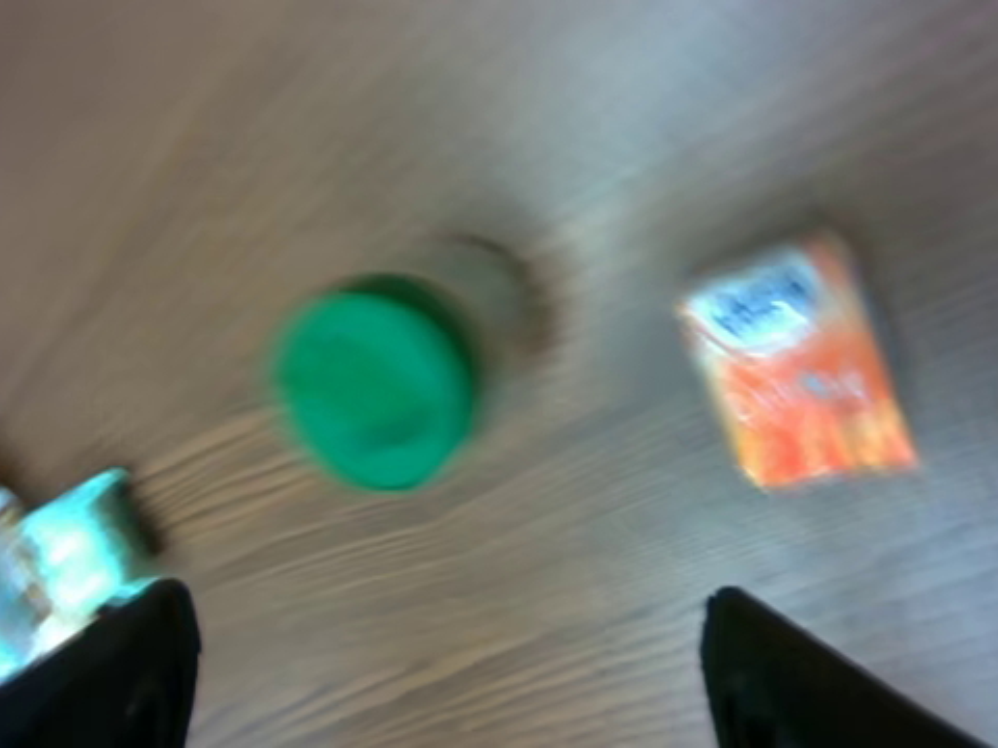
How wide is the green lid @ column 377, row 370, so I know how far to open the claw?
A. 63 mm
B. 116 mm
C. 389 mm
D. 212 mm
A
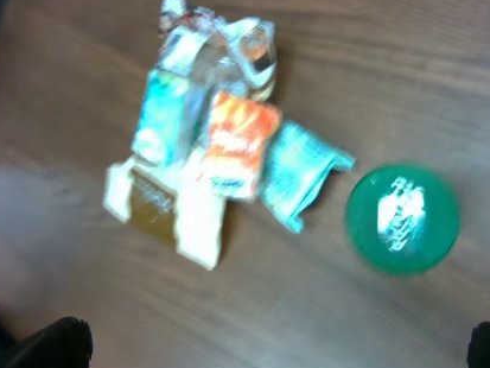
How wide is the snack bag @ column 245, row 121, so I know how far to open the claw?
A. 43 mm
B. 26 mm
A
